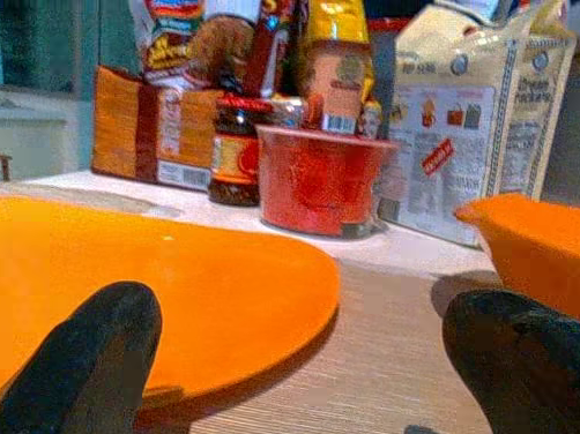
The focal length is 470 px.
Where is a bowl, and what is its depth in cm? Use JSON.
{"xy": [315, 176], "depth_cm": 37.1}
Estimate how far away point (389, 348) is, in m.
0.203
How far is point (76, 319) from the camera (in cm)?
7.8
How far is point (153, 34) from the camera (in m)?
0.509
